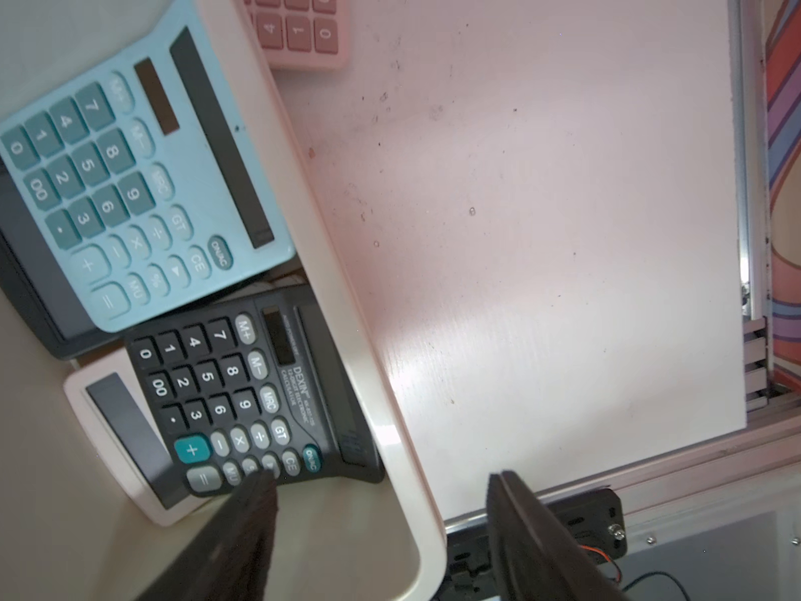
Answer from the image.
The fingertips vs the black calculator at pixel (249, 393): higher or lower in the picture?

In the picture, the fingertips appear lower than the black calculator at pixel (249, 393).

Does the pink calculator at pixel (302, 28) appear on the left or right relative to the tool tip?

Left, no doubt.

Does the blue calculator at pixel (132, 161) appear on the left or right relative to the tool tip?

Left, no doubt.

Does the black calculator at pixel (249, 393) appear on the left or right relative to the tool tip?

Left, no doubt.

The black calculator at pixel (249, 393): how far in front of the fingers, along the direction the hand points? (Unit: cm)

9.5cm.

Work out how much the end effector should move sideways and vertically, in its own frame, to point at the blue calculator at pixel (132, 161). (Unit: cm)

It's 13.5cm to the left and 7.0cm up.

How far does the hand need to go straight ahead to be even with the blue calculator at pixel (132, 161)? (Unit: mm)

124mm in the pointing direction.

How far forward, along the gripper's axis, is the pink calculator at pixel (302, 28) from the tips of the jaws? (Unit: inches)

That'd be 7.9in.

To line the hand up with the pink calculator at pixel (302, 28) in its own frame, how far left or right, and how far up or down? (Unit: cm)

You'd move 5.6cm to the left and 13.6cm up.

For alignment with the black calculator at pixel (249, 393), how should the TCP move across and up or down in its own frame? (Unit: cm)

Shift 8.5cm to the left and 5.0cm down.

